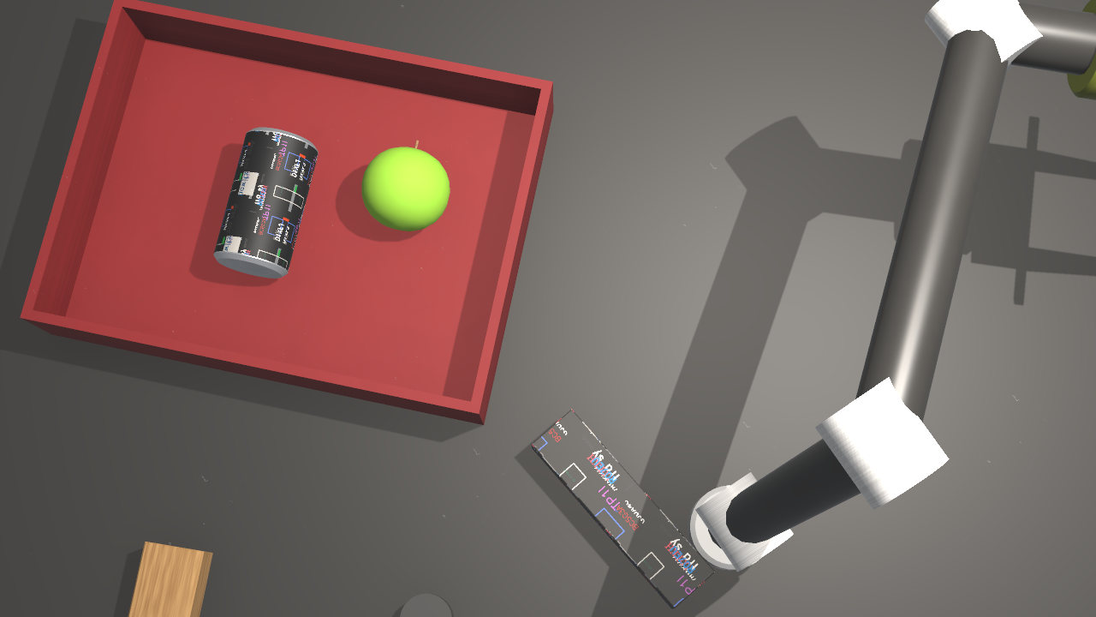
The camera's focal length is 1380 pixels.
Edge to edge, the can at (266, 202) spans 0.064 meters.
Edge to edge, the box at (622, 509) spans 0.047 meters.
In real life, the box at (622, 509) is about 0.183 meters long.
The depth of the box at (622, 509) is 1.174 meters.
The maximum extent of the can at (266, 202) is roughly 0.129 meters.
